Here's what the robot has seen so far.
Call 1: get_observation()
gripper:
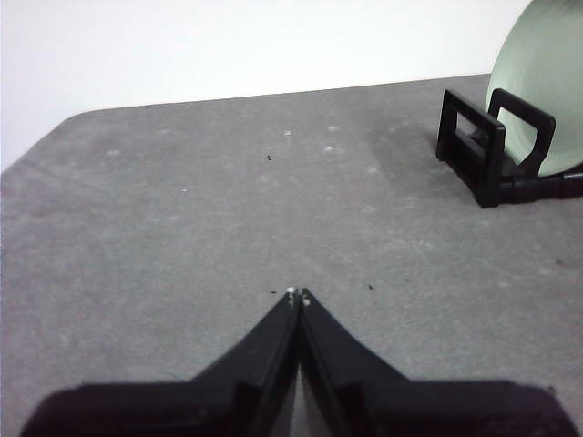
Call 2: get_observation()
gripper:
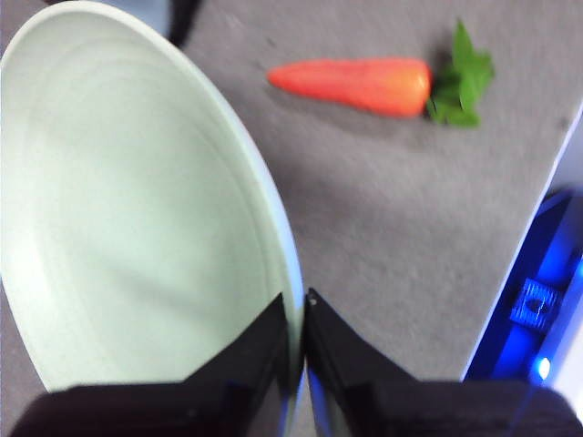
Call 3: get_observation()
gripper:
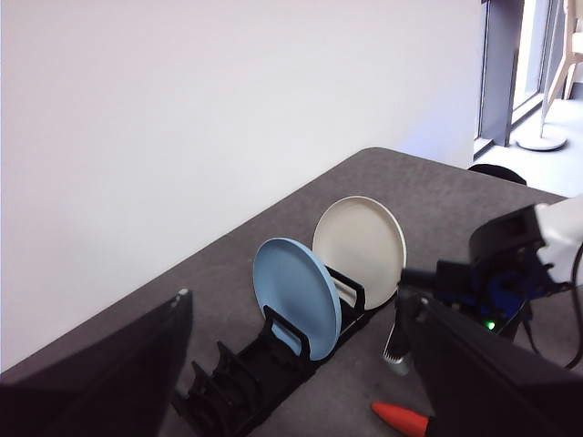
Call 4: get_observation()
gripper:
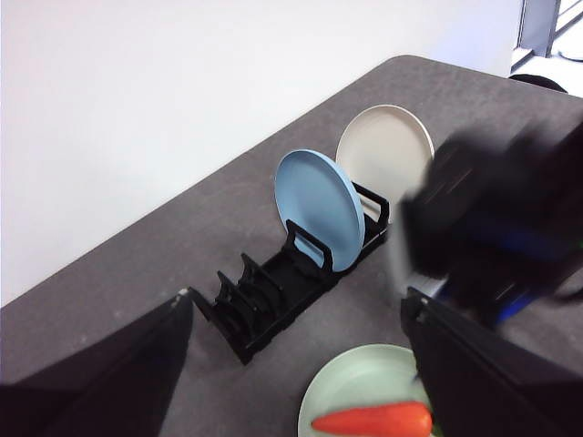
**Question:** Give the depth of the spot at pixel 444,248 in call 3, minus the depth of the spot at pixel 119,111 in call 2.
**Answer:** 69.0 centimeters

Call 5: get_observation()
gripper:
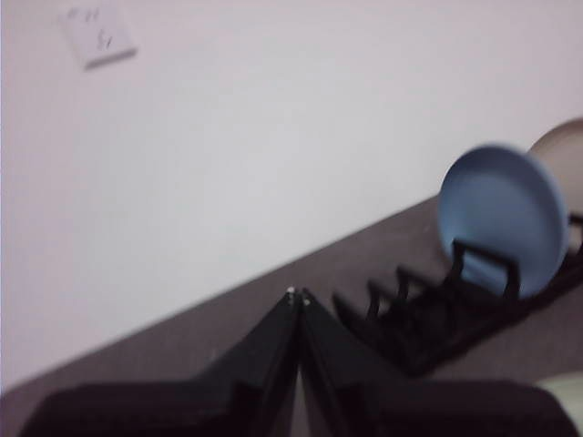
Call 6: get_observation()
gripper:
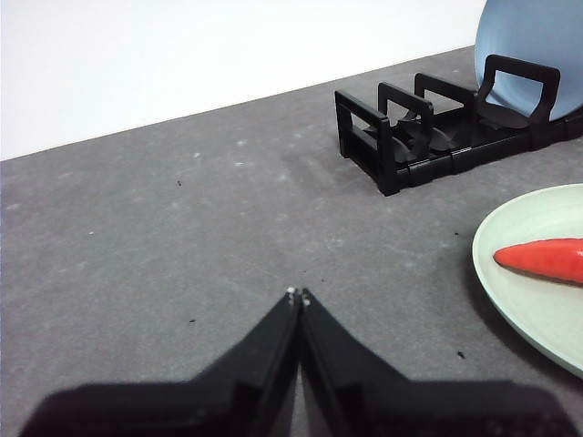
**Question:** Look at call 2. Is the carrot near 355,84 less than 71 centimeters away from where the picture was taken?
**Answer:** yes

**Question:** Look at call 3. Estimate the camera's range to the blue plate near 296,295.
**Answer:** 68.6 centimeters

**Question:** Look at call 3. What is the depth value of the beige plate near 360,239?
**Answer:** 76.3 centimeters

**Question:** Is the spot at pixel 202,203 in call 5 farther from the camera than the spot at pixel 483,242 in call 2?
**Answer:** yes

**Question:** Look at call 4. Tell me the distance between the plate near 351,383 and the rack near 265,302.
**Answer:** 17.9 centimeters

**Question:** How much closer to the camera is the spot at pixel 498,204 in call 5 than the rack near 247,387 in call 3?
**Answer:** 8.7 centimeters

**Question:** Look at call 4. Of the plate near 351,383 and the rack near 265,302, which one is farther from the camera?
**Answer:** the rack

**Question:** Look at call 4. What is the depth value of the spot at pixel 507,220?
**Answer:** 24.9 centimeters

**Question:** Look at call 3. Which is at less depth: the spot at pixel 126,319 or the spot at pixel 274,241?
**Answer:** the spot at pixel 274,241

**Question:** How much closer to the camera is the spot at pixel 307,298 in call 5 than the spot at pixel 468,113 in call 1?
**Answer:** 28.3 centimeters

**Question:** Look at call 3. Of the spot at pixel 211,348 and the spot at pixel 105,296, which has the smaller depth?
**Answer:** the spot at pixel 211,348

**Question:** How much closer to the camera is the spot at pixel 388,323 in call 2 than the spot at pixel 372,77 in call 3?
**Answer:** 88.0 centimeters

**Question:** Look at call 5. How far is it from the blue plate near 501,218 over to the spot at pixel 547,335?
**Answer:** 15.7 centimeters

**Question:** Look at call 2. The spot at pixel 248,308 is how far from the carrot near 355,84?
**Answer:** 23.1 centimeters

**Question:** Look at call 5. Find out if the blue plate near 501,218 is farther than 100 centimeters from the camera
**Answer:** no

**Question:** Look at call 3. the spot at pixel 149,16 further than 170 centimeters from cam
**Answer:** no

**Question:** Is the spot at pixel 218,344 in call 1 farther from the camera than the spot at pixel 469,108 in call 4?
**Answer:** no

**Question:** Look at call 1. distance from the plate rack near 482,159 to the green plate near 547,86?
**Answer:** 12.4 centimeters

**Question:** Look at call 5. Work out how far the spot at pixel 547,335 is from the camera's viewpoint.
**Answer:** 46.6 centimeters

